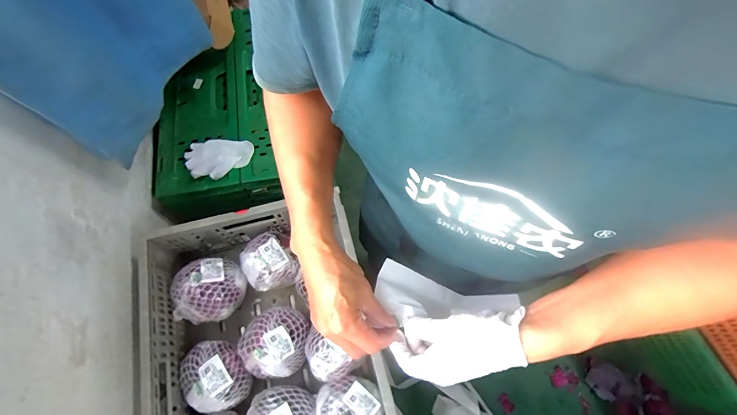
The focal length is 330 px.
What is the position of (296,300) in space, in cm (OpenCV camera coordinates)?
(-16.8, 21.7, 77.1)

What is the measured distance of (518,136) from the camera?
0.197 m

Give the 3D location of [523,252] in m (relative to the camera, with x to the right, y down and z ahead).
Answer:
(0.140, 0.040, 0.297)

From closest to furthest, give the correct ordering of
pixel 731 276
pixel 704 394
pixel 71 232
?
pixel 731 276
pixel 71 232
pixel 704 394

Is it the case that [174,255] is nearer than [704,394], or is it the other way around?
[174,255]

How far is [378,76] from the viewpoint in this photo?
21.7cm

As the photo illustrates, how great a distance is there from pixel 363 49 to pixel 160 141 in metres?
0.850

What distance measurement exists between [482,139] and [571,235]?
108mm

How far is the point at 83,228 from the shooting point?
58.1cm

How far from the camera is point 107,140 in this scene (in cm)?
62.8

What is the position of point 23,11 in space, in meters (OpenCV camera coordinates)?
(-0.453, -0.258, 0.435)

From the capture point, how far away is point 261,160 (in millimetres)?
835

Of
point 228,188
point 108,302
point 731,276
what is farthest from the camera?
point 228,188

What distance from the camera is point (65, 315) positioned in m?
0.505

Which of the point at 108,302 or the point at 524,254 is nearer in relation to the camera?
the point at 524,254

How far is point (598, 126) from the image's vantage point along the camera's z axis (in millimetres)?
169

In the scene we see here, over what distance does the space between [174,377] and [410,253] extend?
501mm

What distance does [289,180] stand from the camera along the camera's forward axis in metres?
0.388

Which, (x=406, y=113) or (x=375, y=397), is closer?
(x=406, y=113)

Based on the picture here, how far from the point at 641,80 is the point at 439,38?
0.095 m

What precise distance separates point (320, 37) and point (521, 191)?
180mm

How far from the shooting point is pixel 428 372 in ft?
1.213

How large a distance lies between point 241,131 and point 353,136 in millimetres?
660
